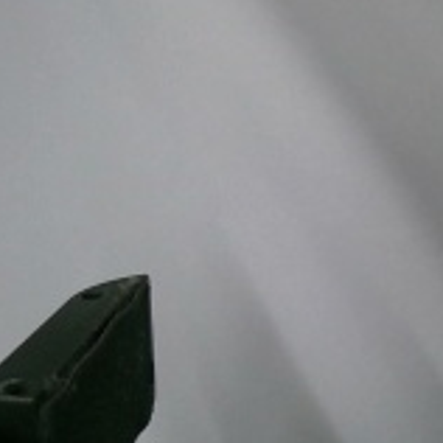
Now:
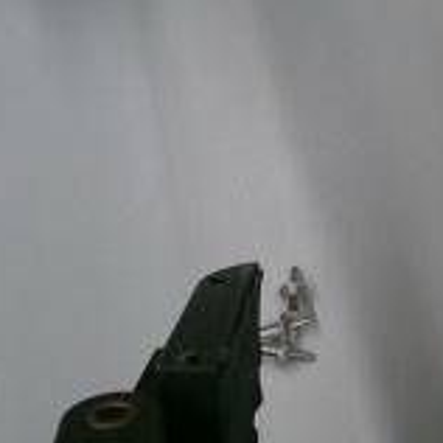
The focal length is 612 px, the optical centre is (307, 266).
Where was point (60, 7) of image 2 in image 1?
out of view
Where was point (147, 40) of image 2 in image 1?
out of view
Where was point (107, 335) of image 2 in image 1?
[4, 3]
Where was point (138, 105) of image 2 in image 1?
out of view
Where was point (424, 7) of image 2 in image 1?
out of view
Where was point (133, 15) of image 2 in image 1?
out of view
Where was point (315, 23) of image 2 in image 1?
out of view
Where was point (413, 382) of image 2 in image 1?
out of view
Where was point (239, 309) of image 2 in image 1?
on the gripper
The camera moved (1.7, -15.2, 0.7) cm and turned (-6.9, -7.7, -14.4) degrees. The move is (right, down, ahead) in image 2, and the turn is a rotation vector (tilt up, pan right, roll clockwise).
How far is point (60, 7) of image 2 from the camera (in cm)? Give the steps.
Same point in image 1: out of view, so can't triangulate
Depth by eye: about 24.0 cm
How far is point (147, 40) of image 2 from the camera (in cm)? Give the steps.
Same point in image 1: out of view, so can't triangulate
Depth by eye: about 23.0 cm
